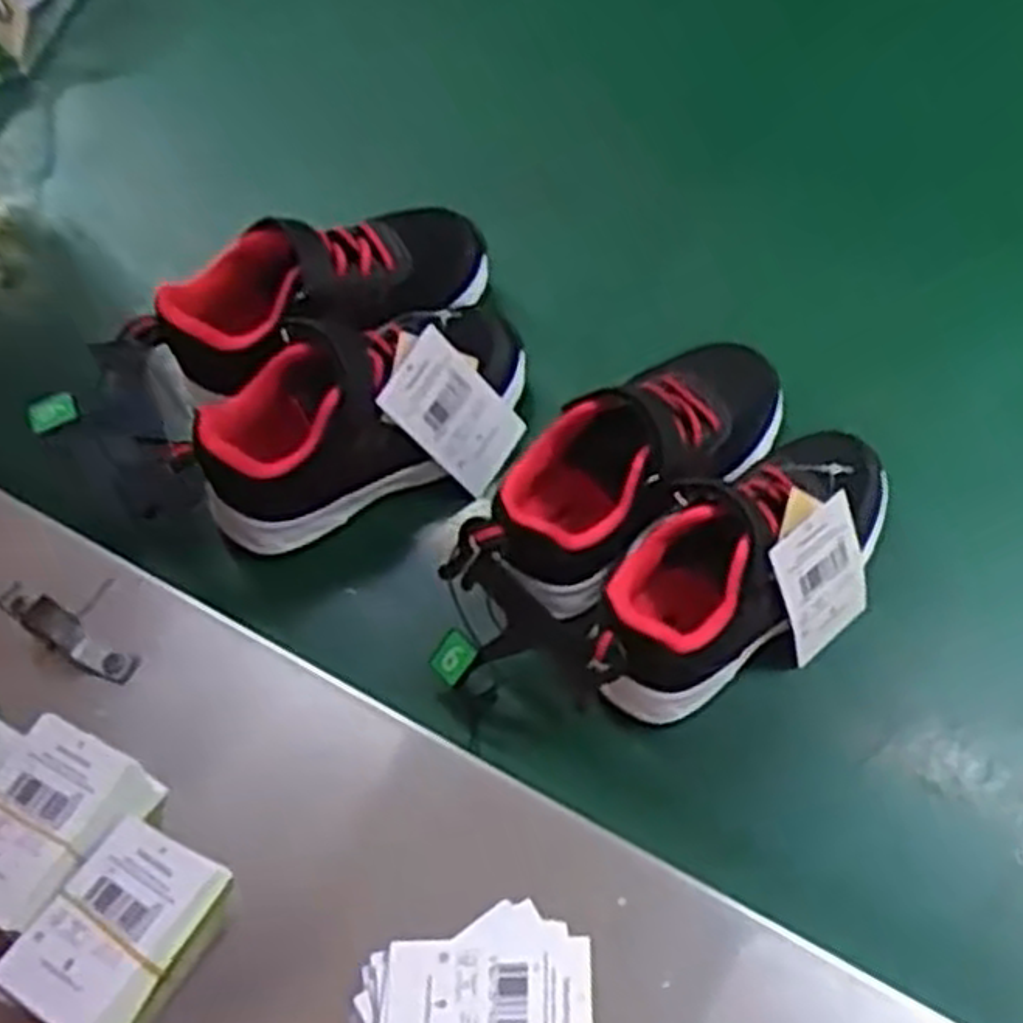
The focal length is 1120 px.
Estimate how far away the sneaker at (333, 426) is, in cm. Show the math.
Opposite edges: (202, 485), (514, 329)
True size parallel to the image plane ≈ 17.6 cm
Size in pixels = √((514 − 202)² + (485 − 329)²) = 349 px
Depth = focal length × true size ÷ size in pixels = 1120 × 17.6 ÷ 349 = 56.5 cm
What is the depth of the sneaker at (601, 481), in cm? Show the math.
Opposite edges: (506, 571), (758, 352)
True size parallel to the image plane ≈ 16.0 cm
Size in pixels = √((758 − 506)² + (571 − 352)²) = 334 px
Depth = focal length × true size ÷ size in pixels = 1120 × 16.0 ÷ 334 = 53.7 cm
